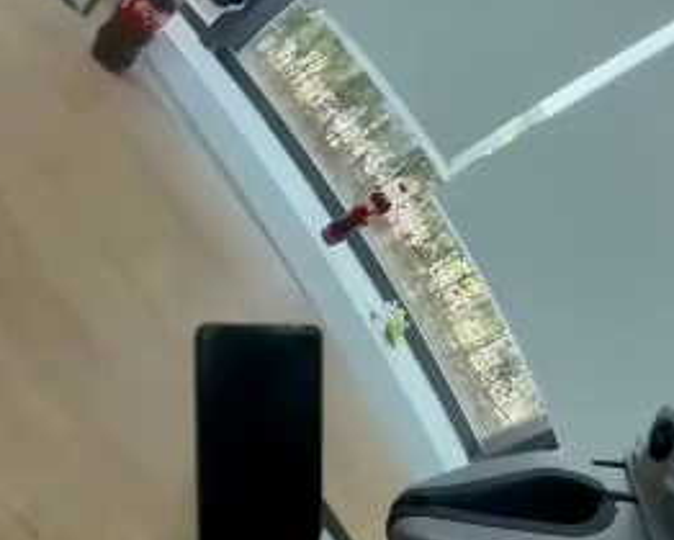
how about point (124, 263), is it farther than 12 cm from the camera Yes.
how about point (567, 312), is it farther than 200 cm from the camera No.
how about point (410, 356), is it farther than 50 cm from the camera Yes.
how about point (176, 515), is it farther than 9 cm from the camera Yes.
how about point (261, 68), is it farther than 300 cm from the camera No.
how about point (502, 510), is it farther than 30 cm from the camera No.
